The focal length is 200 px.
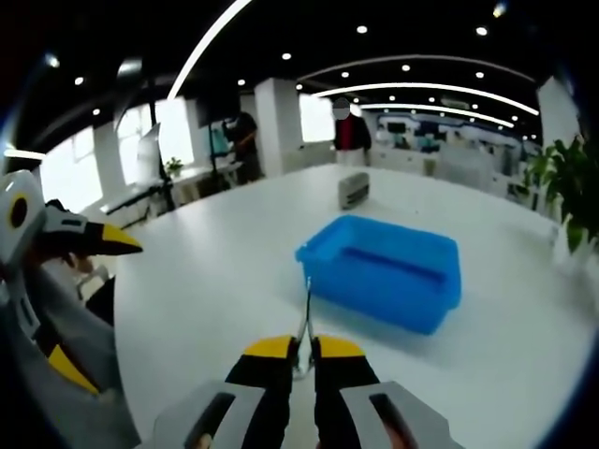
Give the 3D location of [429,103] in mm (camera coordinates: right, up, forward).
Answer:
(3354, 3594, 3516)

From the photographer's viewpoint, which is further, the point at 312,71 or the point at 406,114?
the point at 406,114

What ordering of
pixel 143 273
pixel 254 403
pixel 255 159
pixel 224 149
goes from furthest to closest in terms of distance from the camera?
1. pixel 255 159
2. pixel 224 149
3. pixel 143 273
4. pixel 254 403

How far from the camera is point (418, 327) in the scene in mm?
154

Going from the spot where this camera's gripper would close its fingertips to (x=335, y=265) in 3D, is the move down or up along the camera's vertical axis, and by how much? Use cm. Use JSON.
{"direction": "up", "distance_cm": 3.7}

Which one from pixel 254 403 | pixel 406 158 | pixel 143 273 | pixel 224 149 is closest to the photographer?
pixel 254 403

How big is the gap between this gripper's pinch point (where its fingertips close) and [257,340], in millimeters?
76

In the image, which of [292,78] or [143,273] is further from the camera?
[292,78]

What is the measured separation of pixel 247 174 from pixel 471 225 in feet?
8.62

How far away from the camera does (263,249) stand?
0.33m

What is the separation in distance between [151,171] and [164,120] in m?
3.94

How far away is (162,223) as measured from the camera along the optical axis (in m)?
0.52

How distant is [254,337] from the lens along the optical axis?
0.575 feet

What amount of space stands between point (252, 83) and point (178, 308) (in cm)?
503.2

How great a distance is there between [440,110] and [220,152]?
5409 mm

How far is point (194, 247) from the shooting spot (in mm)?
352

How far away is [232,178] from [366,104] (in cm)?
495.2

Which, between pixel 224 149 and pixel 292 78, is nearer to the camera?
pixel 224 149

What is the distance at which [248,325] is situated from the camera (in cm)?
18.8

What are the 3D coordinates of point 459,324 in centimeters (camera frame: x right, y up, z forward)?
(16.9, -9.2, 14.9)

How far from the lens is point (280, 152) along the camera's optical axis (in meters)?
3.96

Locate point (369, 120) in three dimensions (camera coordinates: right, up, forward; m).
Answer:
(1.952, 3.476, 4.818)

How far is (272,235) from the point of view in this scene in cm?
36.9

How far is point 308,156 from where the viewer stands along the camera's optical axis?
1813mm

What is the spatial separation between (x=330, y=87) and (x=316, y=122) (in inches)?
44.66

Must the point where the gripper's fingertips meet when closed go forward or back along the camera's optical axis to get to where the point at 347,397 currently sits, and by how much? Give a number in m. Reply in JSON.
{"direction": "back", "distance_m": 0.078}

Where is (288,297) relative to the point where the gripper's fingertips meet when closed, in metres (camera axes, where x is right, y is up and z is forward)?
(-0.020, -0.007, 0.097)
